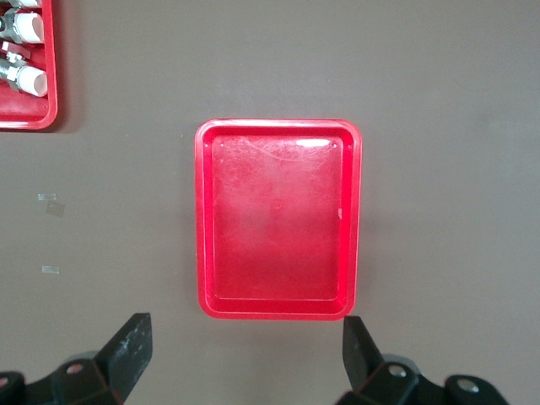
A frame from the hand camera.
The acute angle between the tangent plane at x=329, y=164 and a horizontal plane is 0 degrees.
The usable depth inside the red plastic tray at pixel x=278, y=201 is 1.0 in.
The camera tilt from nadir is 7 degrees.
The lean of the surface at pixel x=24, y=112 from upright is 89 degrees.
